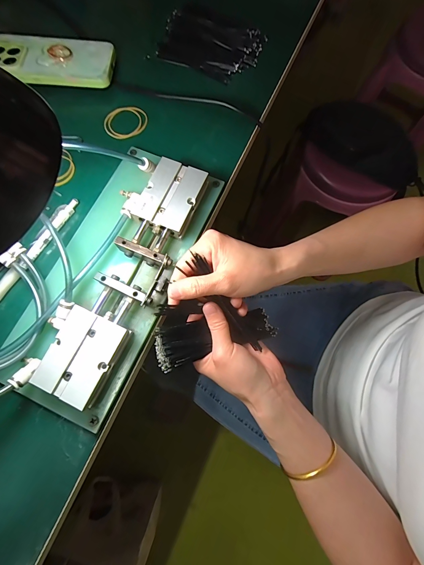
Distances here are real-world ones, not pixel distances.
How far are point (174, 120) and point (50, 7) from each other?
0.276 meters

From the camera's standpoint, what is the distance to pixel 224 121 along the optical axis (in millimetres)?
331

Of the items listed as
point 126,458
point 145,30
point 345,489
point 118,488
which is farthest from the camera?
point 126,458

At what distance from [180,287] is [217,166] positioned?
6.59 inches

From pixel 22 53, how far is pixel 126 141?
17.1cm

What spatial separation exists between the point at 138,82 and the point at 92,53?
0.063 metres

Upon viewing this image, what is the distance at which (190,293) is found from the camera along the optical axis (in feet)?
0.788

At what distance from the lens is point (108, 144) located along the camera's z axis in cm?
33.5

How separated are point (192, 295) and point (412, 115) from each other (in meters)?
1.498

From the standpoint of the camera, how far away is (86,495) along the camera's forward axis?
693mm

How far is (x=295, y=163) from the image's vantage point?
0.709 metres

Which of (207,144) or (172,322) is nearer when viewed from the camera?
(172,322)

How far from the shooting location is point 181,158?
0.326m

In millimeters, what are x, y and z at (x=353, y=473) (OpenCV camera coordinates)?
(136, 183, 261)

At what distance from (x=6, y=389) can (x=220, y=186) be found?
0.278 metres

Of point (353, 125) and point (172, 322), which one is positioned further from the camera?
point (353, 125)

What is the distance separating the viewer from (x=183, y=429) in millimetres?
919

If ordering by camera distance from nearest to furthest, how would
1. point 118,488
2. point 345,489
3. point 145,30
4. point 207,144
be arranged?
point 345,489, point 207,144, point 145,30, point 118,488

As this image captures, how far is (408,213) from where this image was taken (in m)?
0.291

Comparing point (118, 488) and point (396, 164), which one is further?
point (118, 488)

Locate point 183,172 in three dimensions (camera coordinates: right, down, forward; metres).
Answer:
(-0.030, -0.117, 0.287)

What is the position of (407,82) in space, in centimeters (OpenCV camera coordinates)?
(59.0, -60.5, 82.1)

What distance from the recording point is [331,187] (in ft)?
2.184
